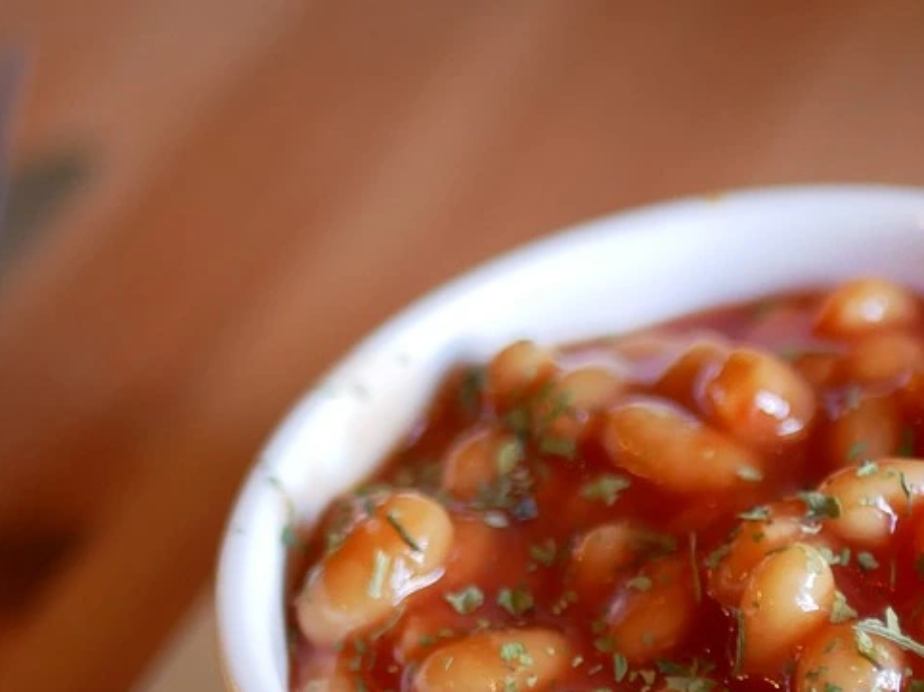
1. Where along the depth axis is the bean @ (676, 448), counting from the camera in millimeters? Digits only.
240
2. Where along the depth axis is the spot at pixel (358, 228), counting from the camera in millimeters? Digits only.
353
3. Where along the depth axis is the spot at pixel (284, 195), counting from the camera in millimeters? Digits only.
360
4. Where along the depth axis is the spot at pixel (326, 90), counting from the camera in millimeters? Digits only.
373
